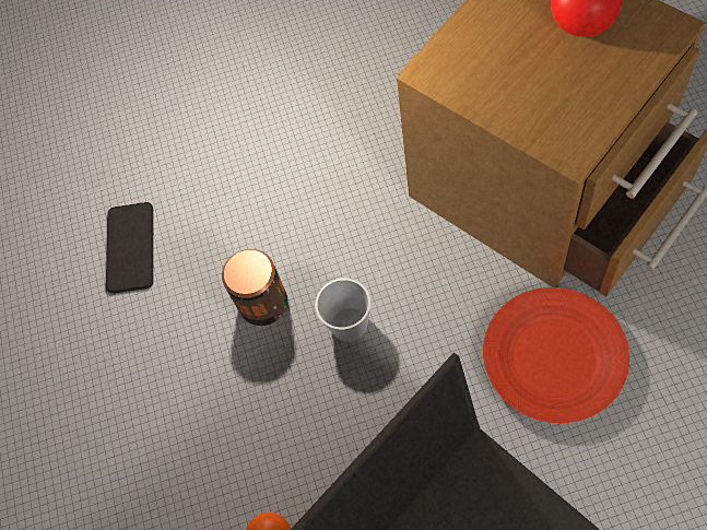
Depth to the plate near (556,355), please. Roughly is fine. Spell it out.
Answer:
one hundred twenty-two centimetres
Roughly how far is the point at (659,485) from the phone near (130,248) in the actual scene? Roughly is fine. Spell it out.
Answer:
eighty-three centimetres
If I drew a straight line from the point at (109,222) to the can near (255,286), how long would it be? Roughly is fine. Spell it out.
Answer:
thirty-three centimetres
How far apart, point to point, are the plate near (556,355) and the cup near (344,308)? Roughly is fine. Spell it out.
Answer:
thirty-one centimetres
